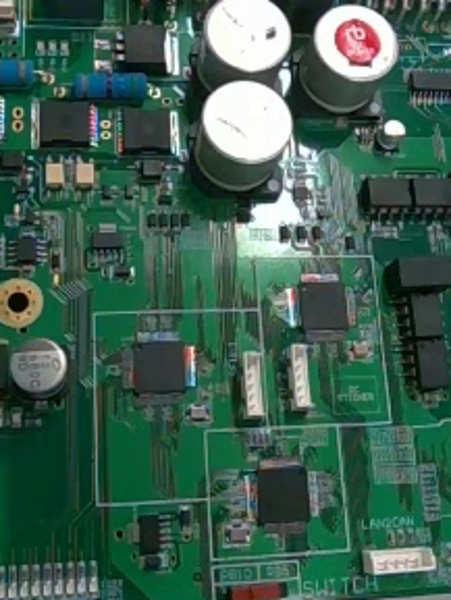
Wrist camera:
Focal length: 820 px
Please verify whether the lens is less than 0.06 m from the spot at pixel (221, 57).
No.
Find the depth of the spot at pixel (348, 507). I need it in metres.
Approx. 0.156 m.
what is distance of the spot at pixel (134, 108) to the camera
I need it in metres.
Approx. 0.170 m.
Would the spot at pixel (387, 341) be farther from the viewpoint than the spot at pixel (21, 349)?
Yes.
